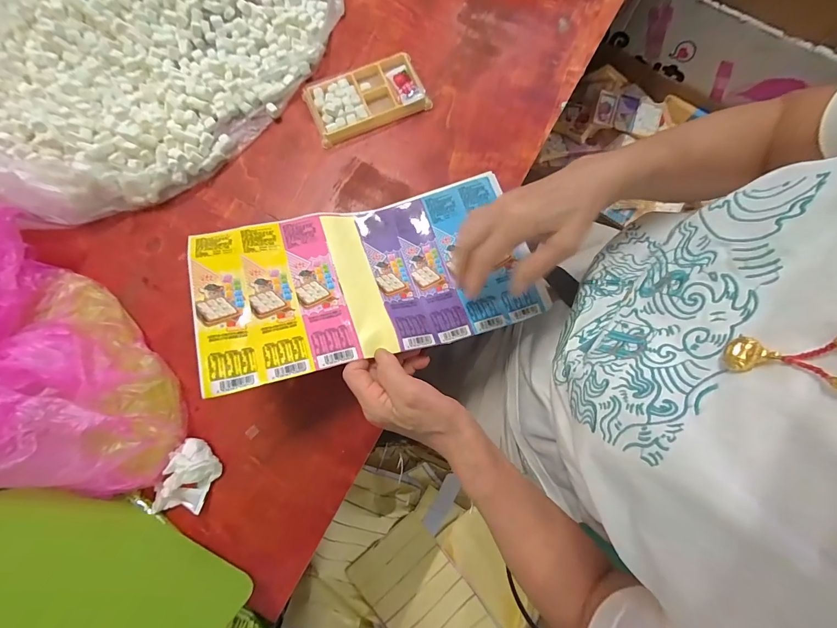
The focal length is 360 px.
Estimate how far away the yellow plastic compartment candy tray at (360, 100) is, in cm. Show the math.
Edge pixels: (312, 118), (419, 77)
Real size ≈ 13.6 cm
Size in pixels = √((419 - 312)² + (118 - 77)²) = 115 px
Distance = focal length × real size / size in pixels = 360 × 13.6 / 115 = 42.6 cm
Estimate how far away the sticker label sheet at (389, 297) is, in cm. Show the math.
Edge pixels: (197, 367), (542, 286)
Real size ≈ 35.8 cm
Size in pixels = √((542 - 197)² + (367 - 286)²) = 354 px
Distance = focal length × real size / size in pixels = 360 × 35.8 / 354 = 36.4 cm
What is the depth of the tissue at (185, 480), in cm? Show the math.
Edge pixels: (192, 437), (155, 514)
Real size ≈ 8.4 cm
Size in pixels = √((192 - 155)² + (514 - 437)²) = 85 px
Distance = focal length × real size / size in pixels = 360 × 8.4 / 85 = 35.6 cm
